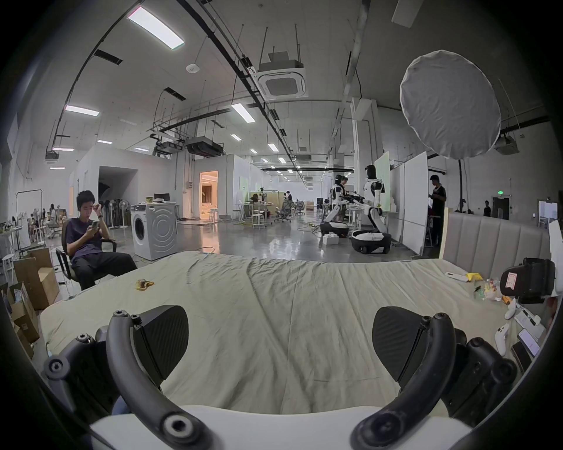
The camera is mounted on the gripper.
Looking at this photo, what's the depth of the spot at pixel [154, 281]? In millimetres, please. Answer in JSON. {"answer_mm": 602}
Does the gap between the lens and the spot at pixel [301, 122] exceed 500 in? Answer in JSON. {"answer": false}
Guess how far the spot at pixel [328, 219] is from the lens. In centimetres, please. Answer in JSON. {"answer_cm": 395.3}
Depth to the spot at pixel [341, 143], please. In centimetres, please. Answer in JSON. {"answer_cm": 651.0}
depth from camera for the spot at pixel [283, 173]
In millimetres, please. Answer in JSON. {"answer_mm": 7332}
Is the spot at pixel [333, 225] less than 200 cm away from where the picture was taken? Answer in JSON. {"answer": false}
